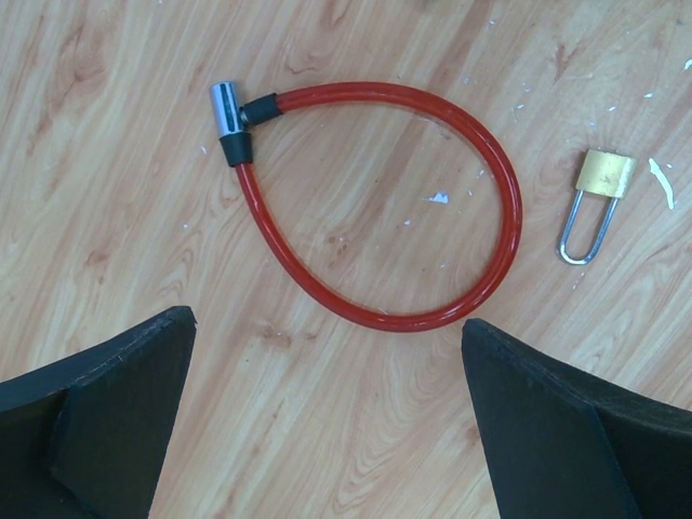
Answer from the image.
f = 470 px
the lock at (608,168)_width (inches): 1.0
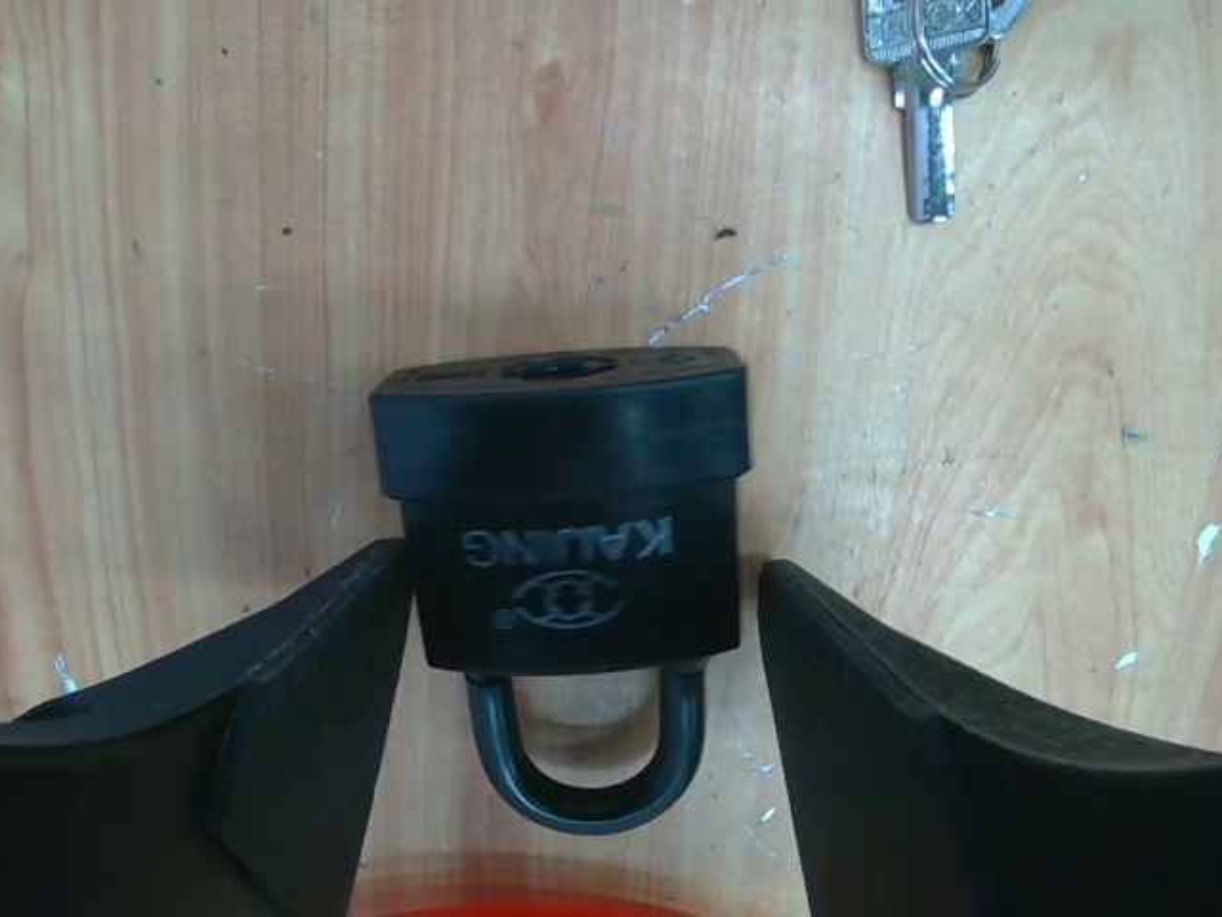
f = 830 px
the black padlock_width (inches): 2.0
